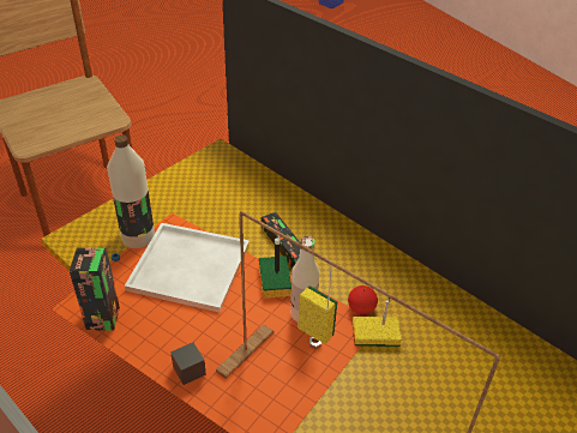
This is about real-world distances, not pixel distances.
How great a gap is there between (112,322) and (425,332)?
2.298 feet

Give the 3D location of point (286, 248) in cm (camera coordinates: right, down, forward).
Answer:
(-0.7, 8.0, 168.3)

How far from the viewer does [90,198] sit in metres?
2.859

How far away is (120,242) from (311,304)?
2.313 ft

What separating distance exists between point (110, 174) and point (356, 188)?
2.098 feet

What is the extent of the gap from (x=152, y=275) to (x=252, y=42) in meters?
0.674

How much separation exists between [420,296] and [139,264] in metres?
0.677

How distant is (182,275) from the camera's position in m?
1.653

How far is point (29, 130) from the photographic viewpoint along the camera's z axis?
2.432 m

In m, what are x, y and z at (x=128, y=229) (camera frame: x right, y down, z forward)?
(-0.398, 0.033, 1.679)

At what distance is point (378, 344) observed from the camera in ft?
4.958

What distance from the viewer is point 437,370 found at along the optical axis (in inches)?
58.12

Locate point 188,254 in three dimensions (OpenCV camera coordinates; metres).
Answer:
(-0.251, 0.097, 1.705)

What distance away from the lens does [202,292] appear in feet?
5.296

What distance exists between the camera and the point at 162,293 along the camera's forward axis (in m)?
1.588

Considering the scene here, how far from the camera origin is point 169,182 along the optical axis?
6.308 feet

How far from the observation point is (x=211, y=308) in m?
1.572
